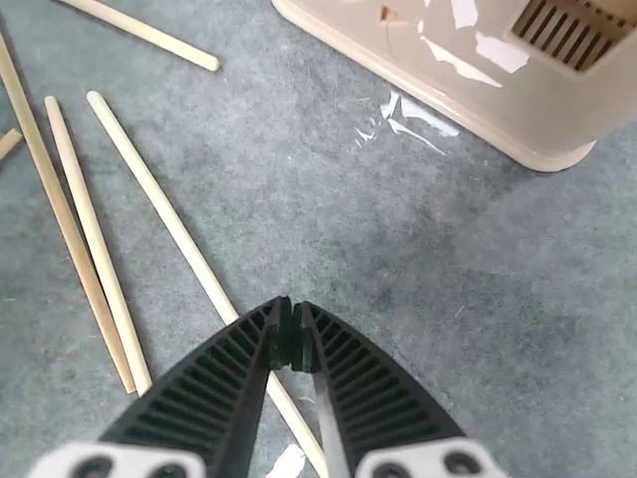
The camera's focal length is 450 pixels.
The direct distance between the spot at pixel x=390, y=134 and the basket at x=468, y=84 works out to 4 centimeters.
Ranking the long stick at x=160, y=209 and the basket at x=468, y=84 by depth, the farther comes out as the long stick.
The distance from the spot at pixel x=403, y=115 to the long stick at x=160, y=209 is 11 centimeters.
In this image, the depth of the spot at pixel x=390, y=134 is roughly 18 centimeters.
